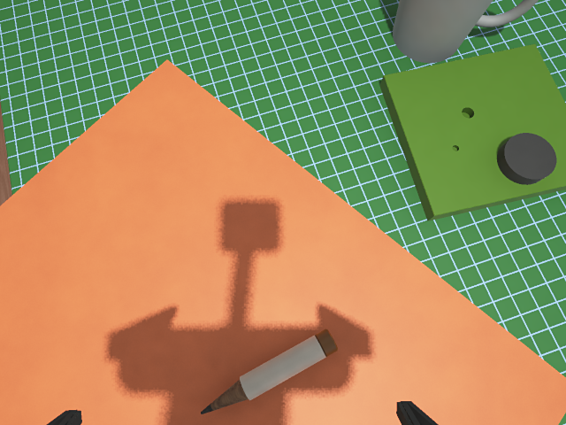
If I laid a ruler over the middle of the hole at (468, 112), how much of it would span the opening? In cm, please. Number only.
1.1
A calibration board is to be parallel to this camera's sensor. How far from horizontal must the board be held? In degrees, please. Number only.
17
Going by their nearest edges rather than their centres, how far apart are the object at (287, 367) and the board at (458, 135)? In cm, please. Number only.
12.5
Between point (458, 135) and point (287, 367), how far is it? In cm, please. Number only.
23.8
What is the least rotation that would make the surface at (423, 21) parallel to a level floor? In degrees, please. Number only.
86
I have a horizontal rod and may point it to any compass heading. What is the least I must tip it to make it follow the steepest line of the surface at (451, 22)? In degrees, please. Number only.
86
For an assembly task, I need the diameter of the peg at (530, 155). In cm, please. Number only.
4.2
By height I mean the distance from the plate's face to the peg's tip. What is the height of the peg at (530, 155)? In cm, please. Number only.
1.2
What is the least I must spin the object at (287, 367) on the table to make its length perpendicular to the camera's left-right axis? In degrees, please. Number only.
65
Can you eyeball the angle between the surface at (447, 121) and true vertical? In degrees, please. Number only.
90
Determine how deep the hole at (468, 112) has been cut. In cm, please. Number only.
0.8
